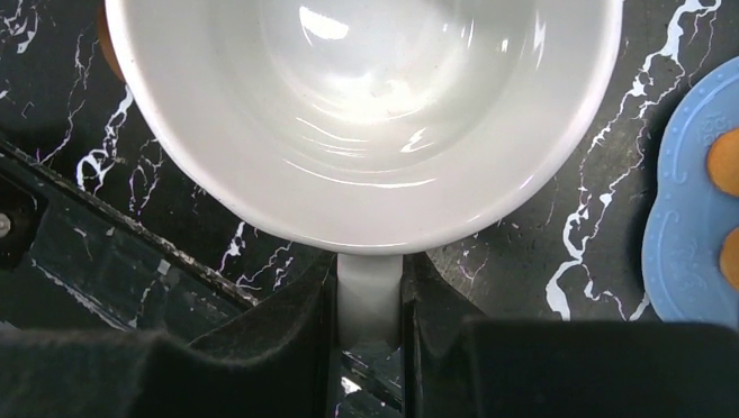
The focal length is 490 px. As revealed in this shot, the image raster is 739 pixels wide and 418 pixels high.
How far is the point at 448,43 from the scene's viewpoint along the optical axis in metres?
0.121

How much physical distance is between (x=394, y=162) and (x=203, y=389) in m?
0.081

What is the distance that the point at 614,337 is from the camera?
33 millimetres

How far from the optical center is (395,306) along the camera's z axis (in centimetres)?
11.2

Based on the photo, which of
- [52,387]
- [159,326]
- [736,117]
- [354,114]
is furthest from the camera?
[159,326]

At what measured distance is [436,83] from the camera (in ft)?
0.400

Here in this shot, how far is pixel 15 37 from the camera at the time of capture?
399mm

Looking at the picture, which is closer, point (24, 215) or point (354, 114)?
point (354, 114)

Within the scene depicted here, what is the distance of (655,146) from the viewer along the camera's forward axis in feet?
0.929

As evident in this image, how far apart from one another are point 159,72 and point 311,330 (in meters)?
0.058

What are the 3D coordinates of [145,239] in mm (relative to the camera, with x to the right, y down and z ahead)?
(-171, 23, 384)

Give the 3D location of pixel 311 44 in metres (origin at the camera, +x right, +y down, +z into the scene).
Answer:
(-0.015, -0.042, 0.123)

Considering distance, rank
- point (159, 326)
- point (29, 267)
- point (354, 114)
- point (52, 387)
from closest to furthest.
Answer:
1. point (52, 387)
2. point (354, 114)
3. point (159, 326)
4. point (29, 267)

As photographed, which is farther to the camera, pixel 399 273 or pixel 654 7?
pixel 654 7

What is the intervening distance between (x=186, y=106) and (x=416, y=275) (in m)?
0.060

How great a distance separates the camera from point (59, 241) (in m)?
0.404

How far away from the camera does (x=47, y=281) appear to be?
0.407 metres

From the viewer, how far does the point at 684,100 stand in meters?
0.256

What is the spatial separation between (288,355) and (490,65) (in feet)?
0.271

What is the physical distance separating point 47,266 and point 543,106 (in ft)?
1.420

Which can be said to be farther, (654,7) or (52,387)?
(654,7)

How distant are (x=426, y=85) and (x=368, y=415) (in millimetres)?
284

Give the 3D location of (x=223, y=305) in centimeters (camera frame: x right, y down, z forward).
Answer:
(-10.8, 7.1, 37.0)
